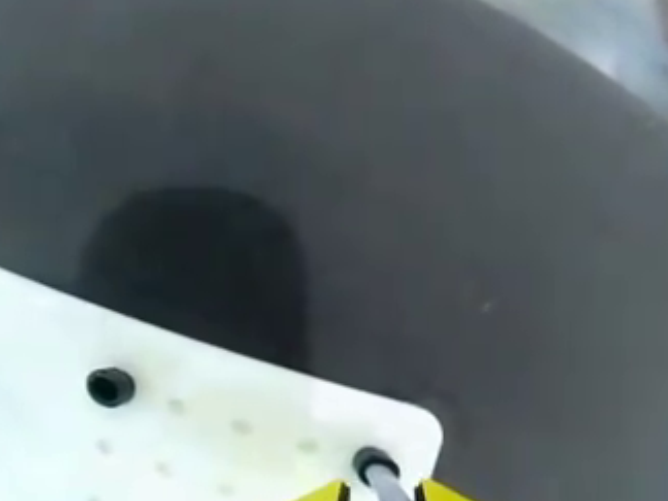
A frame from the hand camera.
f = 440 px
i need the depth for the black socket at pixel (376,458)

0.114 m

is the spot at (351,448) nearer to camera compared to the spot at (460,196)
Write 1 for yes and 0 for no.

1

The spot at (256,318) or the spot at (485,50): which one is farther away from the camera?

the spot at (485,50)

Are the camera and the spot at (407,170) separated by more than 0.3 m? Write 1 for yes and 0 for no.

0

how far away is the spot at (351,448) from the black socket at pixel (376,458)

0.008 m

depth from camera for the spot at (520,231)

0.143 m

